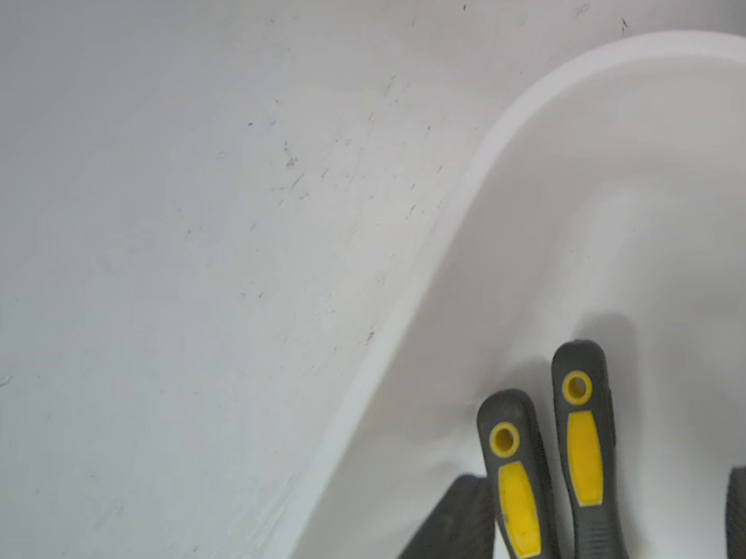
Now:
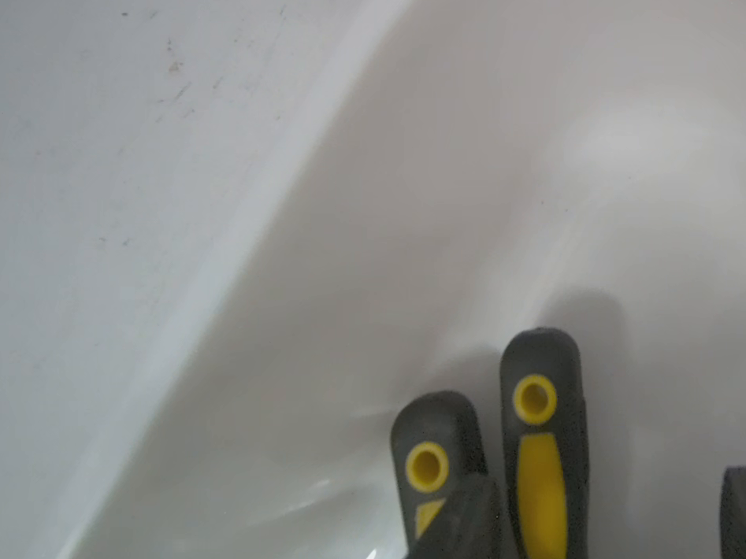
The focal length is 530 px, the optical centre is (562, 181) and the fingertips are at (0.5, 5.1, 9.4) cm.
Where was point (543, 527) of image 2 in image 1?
[585, 476]
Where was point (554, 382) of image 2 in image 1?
[589, 375]
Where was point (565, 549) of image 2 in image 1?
[601, 490]
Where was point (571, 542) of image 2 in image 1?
[605, 485]
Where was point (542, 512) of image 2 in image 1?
[584, 465]
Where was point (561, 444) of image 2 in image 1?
[596, 418]
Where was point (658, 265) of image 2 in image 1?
[659, 289]
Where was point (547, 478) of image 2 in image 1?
[587, 441]
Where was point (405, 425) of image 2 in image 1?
[486, 412]
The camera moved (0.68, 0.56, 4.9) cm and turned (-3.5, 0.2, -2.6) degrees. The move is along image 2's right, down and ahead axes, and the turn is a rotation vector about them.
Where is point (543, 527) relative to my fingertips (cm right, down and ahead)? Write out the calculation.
In image 1: (585, 476)
Lens distortion: small
With the camera's turn undone = (585, 476) rotated by (3.5, -0.2, 2.6) degrees = (570, 436)
Disparity in y = 436 - 527 = -91 px
Pixels from centre = 436 - 181 = 255 px
Depth = (focal length × move down - pixels from centre × move ahead) / disparity = (530 × 0.56 - 255 × 4.9) / (-91) = (296.8 - 1249.5) / (-91) = -952.7 / (-91) = 10.5 cm
Right of the camera ≈ -0.4 cm
Down from the camera ≈ 6.4 cm
Offset = (right, down, depth) - fingertips = (-0.4, 6.4, 10.5) - (0.5, 5.1, 9.4) = (-0.9, 1.3, 1.1) cm
Is that point where the fingertips would close? maybe
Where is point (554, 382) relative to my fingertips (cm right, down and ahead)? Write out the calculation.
In image 1: (589, 375)
Lens distortion: small, but non-square pixels can throw off triangulation
Estimated depth ≈ 10.4 cm
Right of the camera ≈ -0.2 cm
Down from the camera ≈ 3.7 cm
Offset = (right, down, depth) - fingertips = (-0.2, 3.7, 10.4) - (0.5, 5.1, 9.4) = (-0.7, -1.4, 1.0) cm
Is that point where the fingertips would close? maybe
